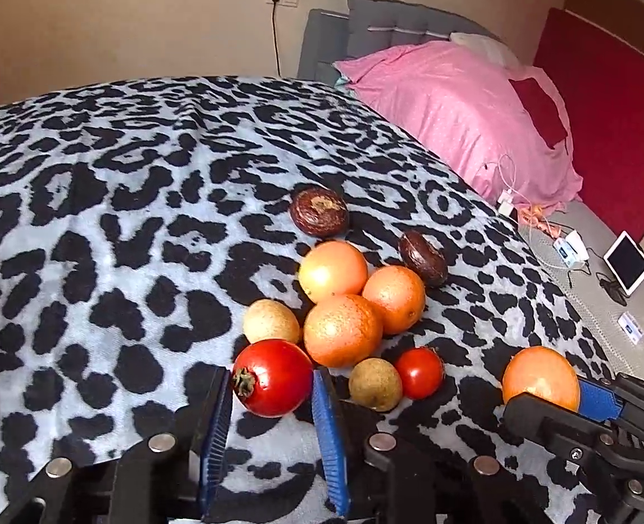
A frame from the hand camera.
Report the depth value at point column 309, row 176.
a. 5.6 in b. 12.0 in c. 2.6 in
b. 12.0 in
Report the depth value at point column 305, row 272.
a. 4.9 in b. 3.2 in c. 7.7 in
c. 7.7 in
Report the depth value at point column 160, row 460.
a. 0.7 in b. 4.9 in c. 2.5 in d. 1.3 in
c. 2.5 in
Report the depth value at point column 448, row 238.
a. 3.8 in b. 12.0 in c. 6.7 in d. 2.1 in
b. 12.0 in
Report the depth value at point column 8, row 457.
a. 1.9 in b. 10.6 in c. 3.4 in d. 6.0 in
c. 3.4 in
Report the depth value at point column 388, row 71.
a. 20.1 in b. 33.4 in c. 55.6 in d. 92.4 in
c. 55.6 in
